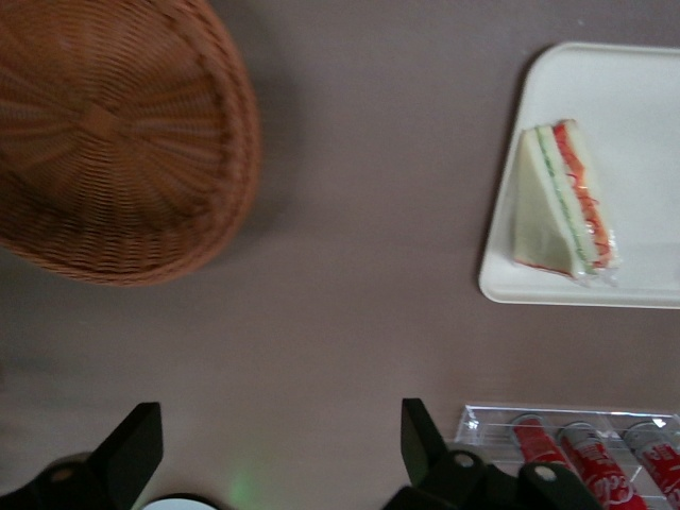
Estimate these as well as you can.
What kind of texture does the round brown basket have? A woven wicker texture
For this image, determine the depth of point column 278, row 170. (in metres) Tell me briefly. Estimated at 0.406 meters.
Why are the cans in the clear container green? The cans in the clear container are actually red, not green.
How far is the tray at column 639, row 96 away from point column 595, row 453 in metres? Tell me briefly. It's about 0.431 meters.
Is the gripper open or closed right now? The gripper is open, with a wide gap between its two black fingers.
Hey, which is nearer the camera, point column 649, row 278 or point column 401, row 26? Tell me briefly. Pretty sure it's point column 401, row 26.
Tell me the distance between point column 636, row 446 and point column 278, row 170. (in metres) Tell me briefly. Approximately 0.594 meters.
